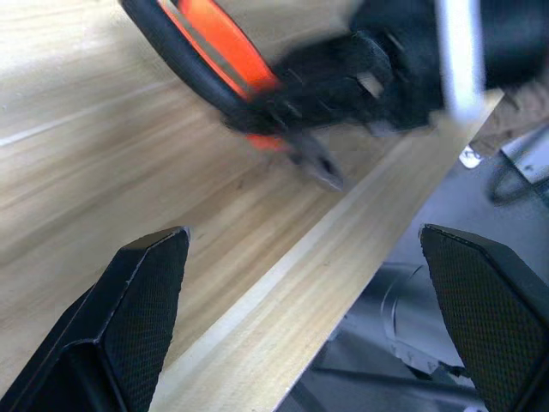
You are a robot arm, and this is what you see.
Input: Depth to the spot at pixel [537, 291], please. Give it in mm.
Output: Looks like 62 millimetres.
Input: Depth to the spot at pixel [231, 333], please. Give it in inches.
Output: Its depth is about 7.2 inches.
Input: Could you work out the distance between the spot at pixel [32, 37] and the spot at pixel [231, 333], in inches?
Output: The distance is about 8.3 inches.
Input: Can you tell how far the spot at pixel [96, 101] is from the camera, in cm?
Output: It's roughly 20.0 centimetres from the lens.
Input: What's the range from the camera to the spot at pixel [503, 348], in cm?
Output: Looks like 6.4 centimetres.
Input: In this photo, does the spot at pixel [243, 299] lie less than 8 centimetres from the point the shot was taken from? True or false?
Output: False
